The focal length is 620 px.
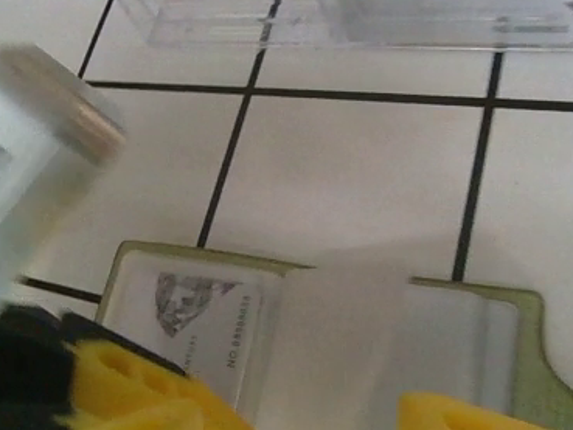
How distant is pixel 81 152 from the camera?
0.314 feet

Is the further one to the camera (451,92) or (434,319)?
(451,92)

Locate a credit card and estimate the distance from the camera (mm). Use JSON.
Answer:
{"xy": [194, 309], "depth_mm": 225}

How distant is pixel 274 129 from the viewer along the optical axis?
0.821 feet

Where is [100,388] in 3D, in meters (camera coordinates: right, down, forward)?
(-0.043, 0.040, 0.142)

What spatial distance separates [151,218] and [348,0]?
0.119 m

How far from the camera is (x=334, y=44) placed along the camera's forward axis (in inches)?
9.95

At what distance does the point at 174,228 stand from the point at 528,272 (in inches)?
5.33

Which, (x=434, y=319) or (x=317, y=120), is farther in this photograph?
(x=317, y=120)

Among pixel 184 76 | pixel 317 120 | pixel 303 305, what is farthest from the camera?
pixel 184 76

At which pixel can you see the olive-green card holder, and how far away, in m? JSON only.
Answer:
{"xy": [533, 387], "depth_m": 0.180}

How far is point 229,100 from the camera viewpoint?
0.264m

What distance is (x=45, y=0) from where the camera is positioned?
1.110 ft

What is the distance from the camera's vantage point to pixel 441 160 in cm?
21.8

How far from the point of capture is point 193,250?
241 mm

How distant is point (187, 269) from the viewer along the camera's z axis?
23.6 centimetres

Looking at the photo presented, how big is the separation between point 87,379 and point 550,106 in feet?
0.560

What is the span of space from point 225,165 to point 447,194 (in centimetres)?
9.2

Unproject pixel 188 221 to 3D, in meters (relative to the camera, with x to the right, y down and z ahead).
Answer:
(-0.040, 0.002, 0.250)
